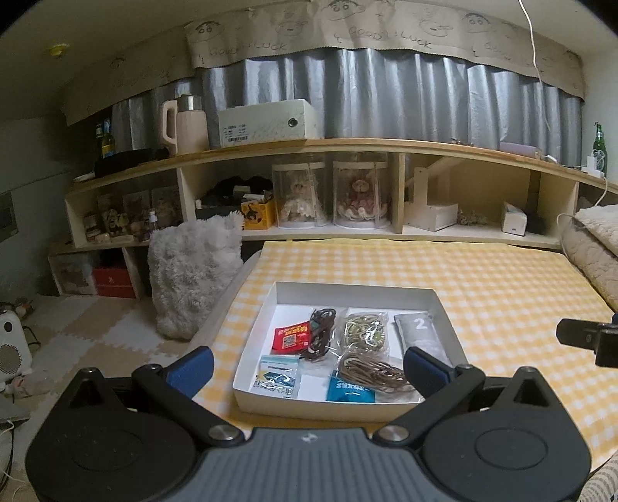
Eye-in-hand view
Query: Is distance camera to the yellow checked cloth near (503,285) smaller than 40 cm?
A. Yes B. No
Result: B. No
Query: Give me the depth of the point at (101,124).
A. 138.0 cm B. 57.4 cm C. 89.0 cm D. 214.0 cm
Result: C. 89.0 cm
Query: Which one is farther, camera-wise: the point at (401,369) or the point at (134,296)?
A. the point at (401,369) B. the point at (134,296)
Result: B. the point at (134,296)
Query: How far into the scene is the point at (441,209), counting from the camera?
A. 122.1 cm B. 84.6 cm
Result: B. 84.6 cm
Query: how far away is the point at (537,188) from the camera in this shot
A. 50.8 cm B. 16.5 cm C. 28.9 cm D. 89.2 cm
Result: D. 89.2 cm
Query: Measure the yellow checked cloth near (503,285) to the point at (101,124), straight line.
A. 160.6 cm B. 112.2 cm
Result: A. 160.6 cm
